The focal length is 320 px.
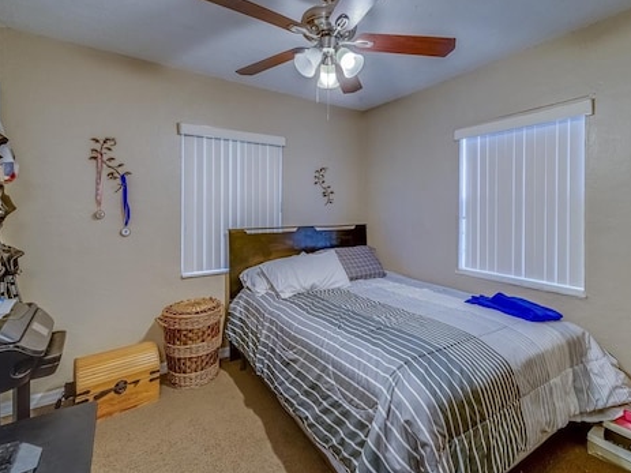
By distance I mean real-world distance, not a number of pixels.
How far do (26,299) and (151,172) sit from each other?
3.78ft

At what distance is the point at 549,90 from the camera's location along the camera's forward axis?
6.80 ft

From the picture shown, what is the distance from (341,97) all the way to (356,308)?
2178mm

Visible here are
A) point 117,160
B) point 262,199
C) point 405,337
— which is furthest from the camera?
point 262,199

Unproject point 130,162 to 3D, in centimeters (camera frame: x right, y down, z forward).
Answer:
(-139, -56, 244)

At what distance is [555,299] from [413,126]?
1877 millimetres

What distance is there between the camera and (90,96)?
89.5 inches

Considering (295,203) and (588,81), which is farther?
(295,203)

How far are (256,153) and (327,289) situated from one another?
1.42 m

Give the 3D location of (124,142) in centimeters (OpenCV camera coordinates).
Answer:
(-142, -71, 241)

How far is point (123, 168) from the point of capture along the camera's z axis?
95.1 inches

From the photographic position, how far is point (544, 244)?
221 centimetres

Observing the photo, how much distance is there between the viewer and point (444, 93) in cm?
274

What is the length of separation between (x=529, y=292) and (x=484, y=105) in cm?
147

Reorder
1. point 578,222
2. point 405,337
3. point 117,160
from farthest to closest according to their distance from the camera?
1. point 117,160
2. point 578,222
3. point 405,337

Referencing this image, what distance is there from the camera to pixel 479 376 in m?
1.35

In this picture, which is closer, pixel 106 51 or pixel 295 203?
pixel 106 51

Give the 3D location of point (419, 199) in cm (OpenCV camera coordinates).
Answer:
(101, -37, 306)

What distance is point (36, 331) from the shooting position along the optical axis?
106 centimetres

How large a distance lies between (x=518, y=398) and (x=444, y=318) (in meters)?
0.55

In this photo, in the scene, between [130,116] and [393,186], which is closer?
[130,116]

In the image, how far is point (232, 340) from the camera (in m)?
2.68

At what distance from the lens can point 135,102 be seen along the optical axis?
2426 mm
